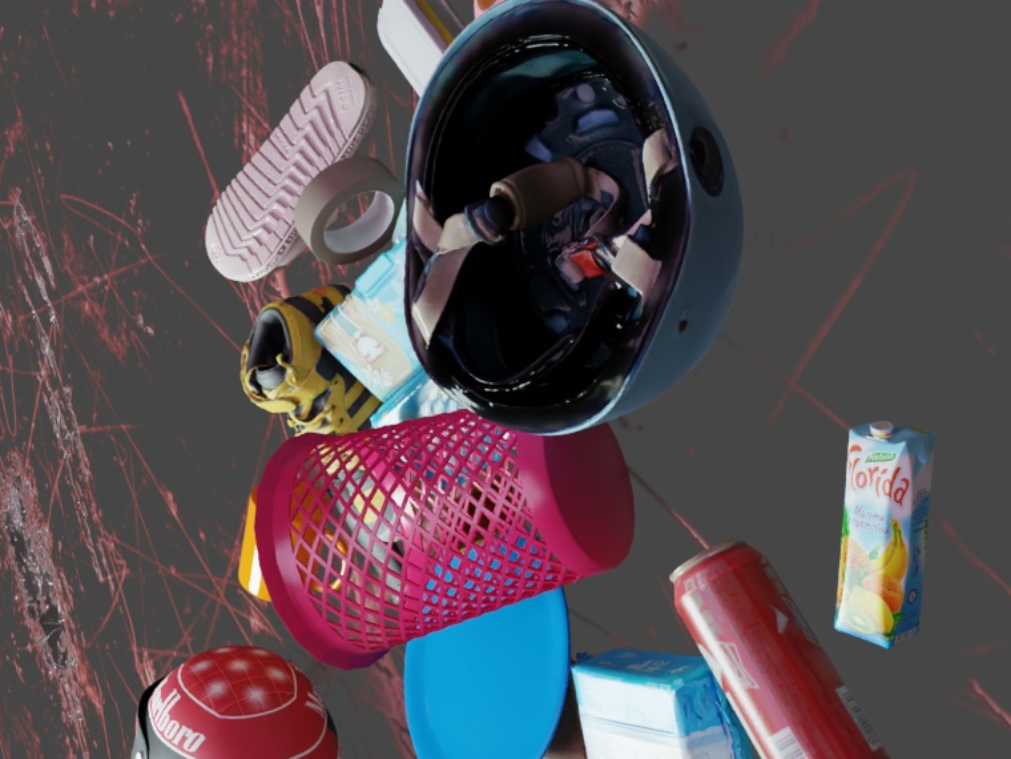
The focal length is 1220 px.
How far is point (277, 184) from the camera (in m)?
1.08
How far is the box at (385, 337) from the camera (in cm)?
94.9
